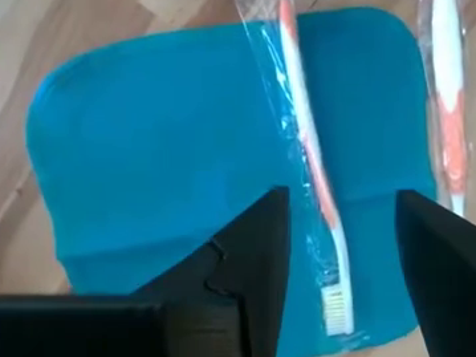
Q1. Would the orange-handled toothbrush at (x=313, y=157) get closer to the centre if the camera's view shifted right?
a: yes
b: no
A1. a

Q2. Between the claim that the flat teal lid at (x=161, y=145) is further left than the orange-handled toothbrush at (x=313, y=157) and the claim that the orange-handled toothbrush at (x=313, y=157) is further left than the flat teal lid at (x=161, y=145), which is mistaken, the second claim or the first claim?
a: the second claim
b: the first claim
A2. a

